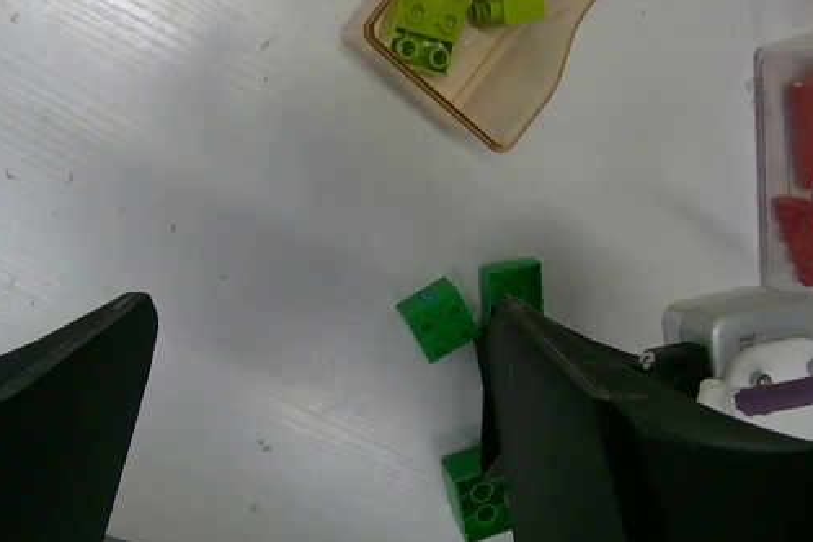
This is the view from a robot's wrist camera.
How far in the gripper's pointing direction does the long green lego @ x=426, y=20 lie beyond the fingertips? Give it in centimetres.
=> 17.7 cm
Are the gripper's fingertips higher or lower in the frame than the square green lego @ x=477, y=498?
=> Higher
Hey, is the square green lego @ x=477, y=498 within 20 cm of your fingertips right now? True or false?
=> False
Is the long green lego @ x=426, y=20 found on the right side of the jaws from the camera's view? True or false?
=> True
